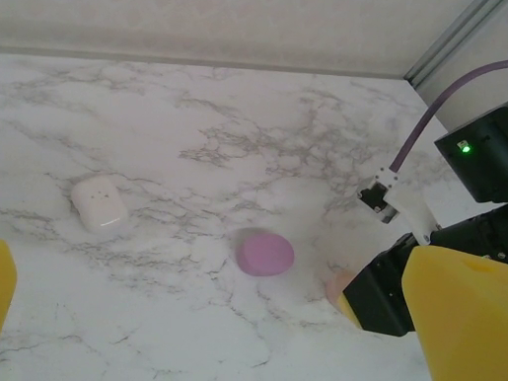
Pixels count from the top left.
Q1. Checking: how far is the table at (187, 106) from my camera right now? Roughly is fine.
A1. Around 536 mm

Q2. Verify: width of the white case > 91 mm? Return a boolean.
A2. False

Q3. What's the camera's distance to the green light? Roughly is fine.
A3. Around 290 mm

